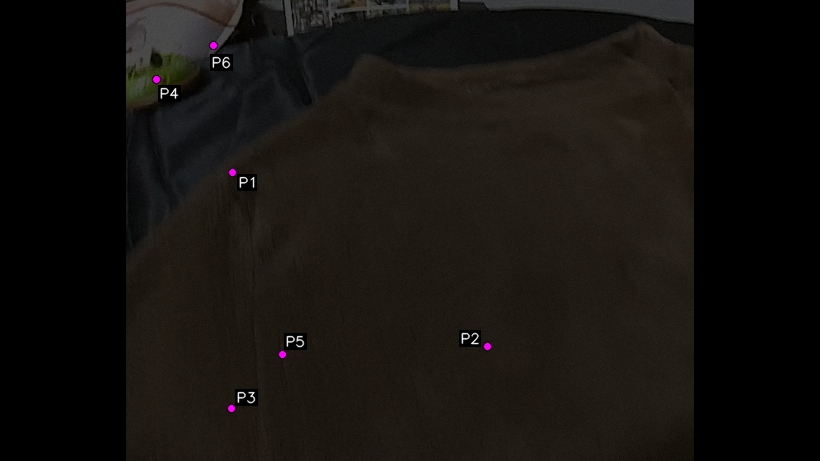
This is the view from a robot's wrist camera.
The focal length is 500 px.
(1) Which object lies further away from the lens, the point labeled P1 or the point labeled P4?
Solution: The point labeled P4.
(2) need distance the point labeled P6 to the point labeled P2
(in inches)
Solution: 35.2 inches.
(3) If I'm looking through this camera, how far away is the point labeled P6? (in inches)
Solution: 34.0 inches.
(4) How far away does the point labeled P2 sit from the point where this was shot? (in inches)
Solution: 7.0 inches.
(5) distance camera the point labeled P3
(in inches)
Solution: 6.4 inches.
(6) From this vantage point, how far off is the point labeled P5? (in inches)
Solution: 7.0 inches.
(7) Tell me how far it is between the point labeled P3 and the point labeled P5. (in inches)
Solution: 1.1 inches.
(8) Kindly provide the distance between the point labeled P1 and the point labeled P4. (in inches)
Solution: 7.1 inches.
